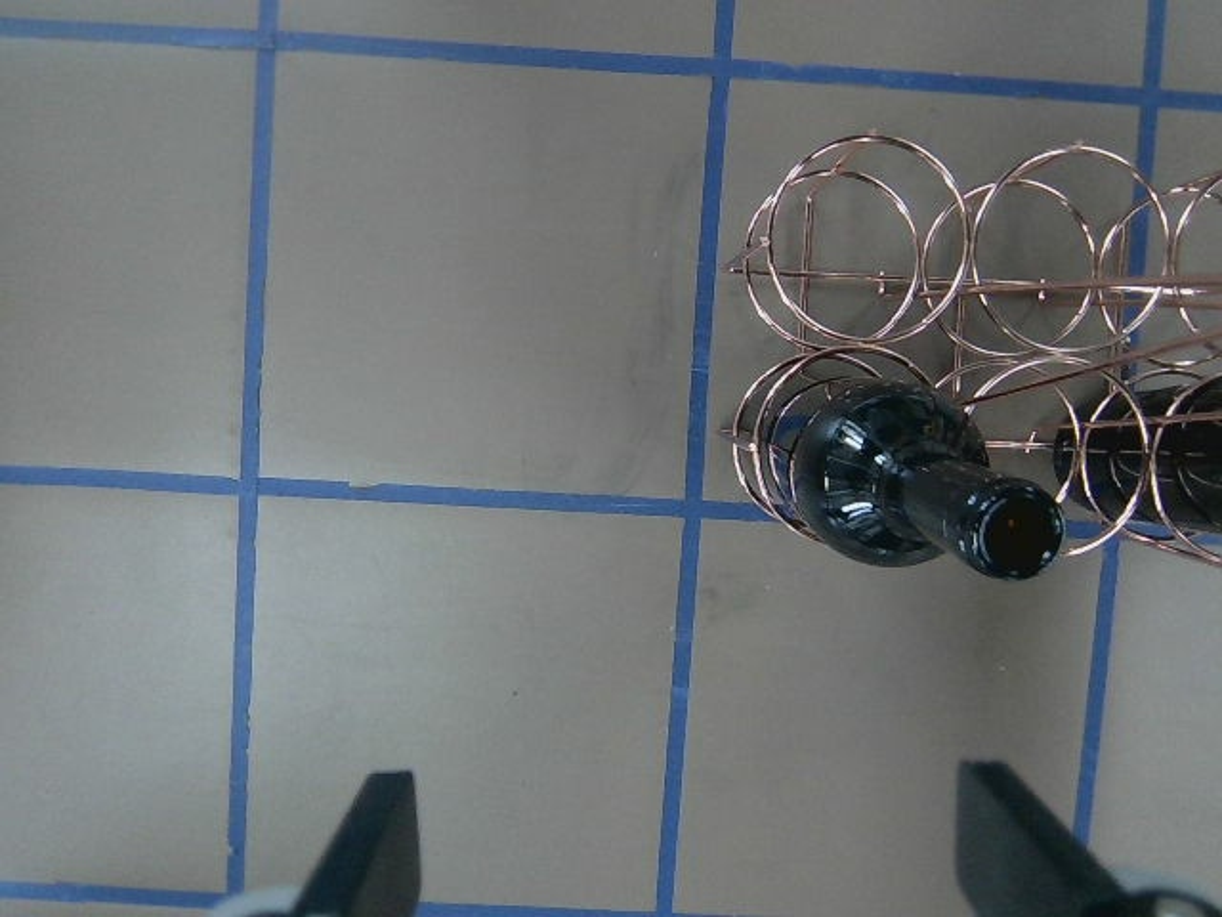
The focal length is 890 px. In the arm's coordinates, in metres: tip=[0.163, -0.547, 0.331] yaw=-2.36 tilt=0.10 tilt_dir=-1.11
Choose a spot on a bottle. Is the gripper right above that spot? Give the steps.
Bottle: pixel (884, 463)
Where the gripper would land: (624, 559)
Offset right in the image: about 0.086 m
Offset up in the image: about 0.054 m
Image right, in the arm's axes = (cos(yaw), sin(yaw)) = (cos(-2.36), sin(-2.36)) = (-0.710, -0.704)
Image up, in the arm's axes = (-sin(yaw), cos(yaw)) = (0.704, -0.710)
Move = offset right * image right + offset up * image up = 0.086 * (-0.710, -0.704) + 0.054 * (0.704, -0.710) = (-0.023, -0.099) m
Goal = tip + move = (0.163, -0.547) + (-0.023, -0.099) = (0.140, -0.646) m
Distance to move = sqrt((-0.023)^2 + (-0.099)^2) = 0.102 m
Lined up (within 0.02 m)? 0.102 >= 0.02, so no
